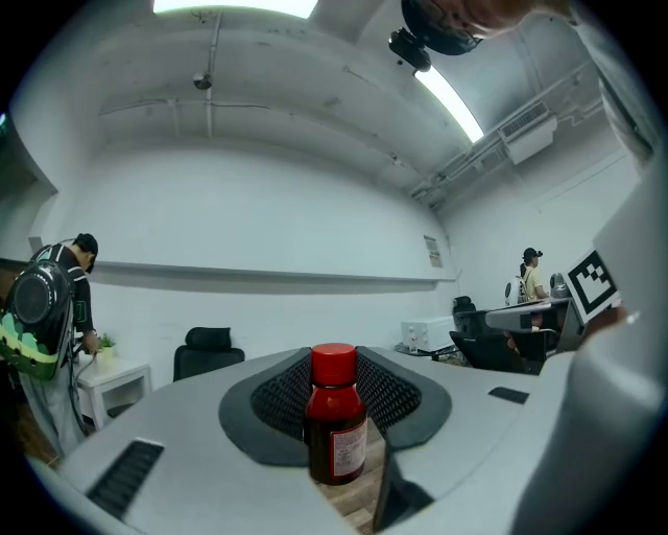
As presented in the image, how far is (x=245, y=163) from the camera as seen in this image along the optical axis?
1.37m

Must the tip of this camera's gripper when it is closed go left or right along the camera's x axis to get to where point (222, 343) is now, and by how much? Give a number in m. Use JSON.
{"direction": "left", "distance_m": 0.755}

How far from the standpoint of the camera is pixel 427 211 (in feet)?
9.25

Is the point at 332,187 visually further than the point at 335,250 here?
Yes

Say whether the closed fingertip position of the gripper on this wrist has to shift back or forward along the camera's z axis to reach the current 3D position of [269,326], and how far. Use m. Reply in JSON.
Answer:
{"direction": "forward", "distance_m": 1.070}

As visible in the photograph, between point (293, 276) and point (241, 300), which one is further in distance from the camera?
point (293, 276)

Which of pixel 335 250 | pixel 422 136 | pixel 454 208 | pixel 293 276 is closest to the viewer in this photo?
pixel 293 276

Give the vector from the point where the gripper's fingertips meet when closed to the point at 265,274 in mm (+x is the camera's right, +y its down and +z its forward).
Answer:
(-580, -5, 1135)

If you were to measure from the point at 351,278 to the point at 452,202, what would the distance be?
290.1 centimetres

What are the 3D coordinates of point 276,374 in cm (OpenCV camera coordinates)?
(-3.0, 5.4, 6.9)

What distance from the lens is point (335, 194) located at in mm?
1767

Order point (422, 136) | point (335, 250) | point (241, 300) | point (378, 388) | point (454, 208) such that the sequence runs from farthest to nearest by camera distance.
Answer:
point (454, 208), point (422, 136), point (335, 250), point (241, 300), point (378, 388)

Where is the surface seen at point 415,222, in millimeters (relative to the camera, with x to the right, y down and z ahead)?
(1370, -784, 2424)

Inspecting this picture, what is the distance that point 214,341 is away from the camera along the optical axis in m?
0.86

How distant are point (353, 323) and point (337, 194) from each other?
1.46 meters

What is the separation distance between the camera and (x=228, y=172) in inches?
49.31

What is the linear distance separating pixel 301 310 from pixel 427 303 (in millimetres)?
1883

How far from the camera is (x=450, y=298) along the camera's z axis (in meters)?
2.42

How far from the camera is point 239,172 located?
1.31 m

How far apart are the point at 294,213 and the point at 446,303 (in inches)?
107.02

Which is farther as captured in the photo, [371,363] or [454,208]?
[454,208]

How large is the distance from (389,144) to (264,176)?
1.75 m

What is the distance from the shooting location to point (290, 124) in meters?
1.42

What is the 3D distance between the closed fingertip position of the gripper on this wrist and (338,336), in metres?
1.42

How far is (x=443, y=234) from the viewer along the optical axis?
9.285 feet

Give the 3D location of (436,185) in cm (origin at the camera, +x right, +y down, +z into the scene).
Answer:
(181.8, -147.9, 232.3)

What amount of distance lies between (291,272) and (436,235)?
2.77 meters
